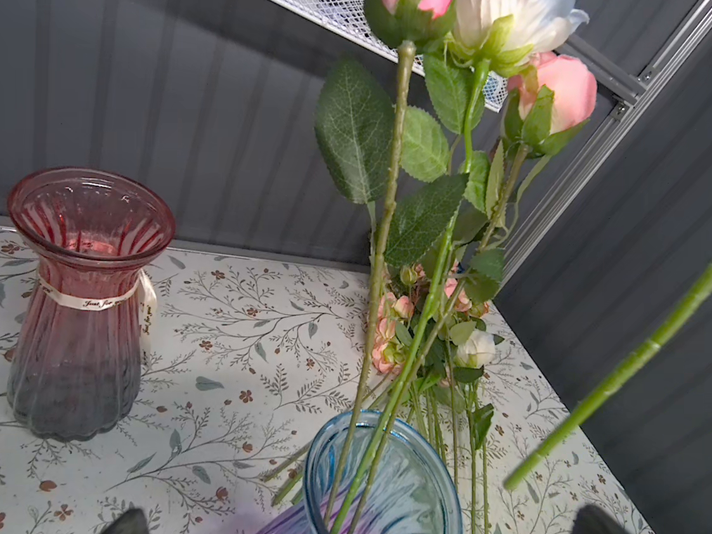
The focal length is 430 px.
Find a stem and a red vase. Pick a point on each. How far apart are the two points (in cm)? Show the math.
Stem: at (407, 47), depth ≈ 18.4 cm
Red vase: at (95, 224), depth ≈ 33.5 cm
Offset across the image ≈ 23.4 cm
Depth offset = 33.5 − 18.4 = 15.1 cm
Straight-line distance = √(offset across the image² + depth offset²) = √(23.4² + 15.1²) = 27.8 cm
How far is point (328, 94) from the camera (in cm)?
21.6
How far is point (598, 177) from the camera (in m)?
0.849
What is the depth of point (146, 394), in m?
0.451
